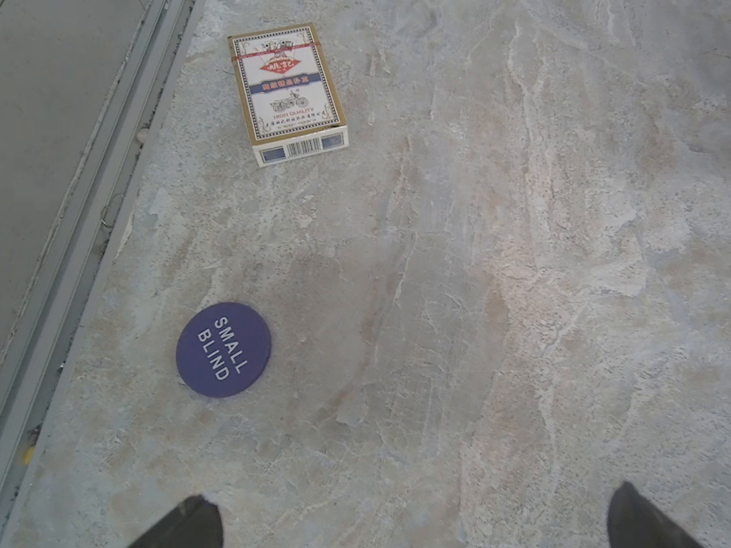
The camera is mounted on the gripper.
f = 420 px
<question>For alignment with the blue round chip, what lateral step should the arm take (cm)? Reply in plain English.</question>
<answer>Relative to the jaws, the side-to-side position of the blue round chip is 10.1 centimetres left.</answer>
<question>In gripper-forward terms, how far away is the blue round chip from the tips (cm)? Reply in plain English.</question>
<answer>Looking down the gripper's axis, the fingertips are behind the blue round chip by 11.6 centimetres.</answer>
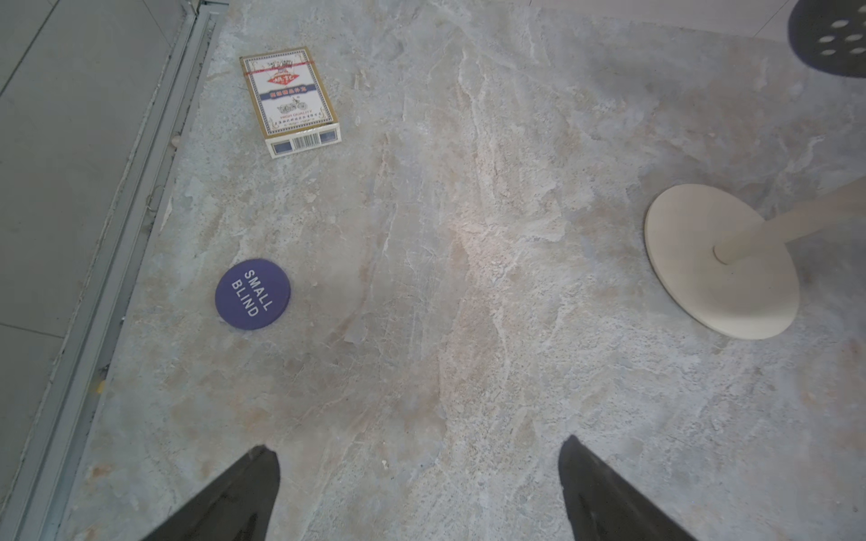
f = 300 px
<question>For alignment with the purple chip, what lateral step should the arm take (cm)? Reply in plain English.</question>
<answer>Relative to the jaws, the side-to-side position of the purple chip is 11.3 centimetres left.</answer>
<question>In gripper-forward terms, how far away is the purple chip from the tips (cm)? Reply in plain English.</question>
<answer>Looking down the gripper's axis, the fingertips are behind the purple chip by 11.8 centimetres.</answer>
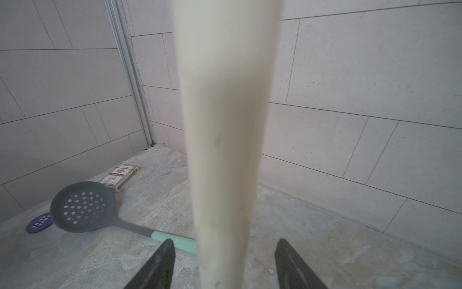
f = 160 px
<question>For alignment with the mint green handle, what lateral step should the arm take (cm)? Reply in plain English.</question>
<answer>Relative to the jaws, the side-to-side position of the mint green handle is 7.3 centimetres left.</answer>
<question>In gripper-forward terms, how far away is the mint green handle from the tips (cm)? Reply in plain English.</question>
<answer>Looking down the gripper's axis, the fingertips are behind the mint green handle by 13.7 centimetres.</answer>
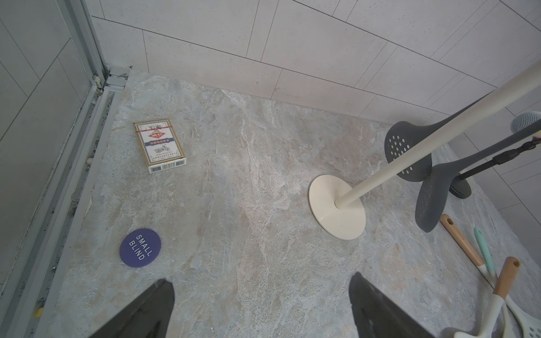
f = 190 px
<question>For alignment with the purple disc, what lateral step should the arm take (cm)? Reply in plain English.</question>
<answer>Relative to the jaws, the side-to-side position of the purple disc is 16.3 centimetres left.</answer>
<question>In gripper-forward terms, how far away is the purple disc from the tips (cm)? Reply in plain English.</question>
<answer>Looking down the gripper's axis, the fingertips are behind the purple disc by 12.7 centimetres.</answer>
